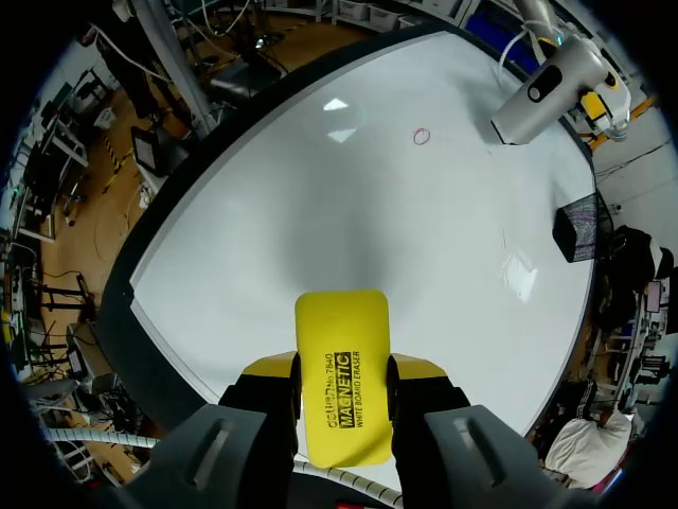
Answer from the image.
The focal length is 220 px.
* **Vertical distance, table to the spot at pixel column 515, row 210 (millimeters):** 0
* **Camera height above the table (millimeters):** 197
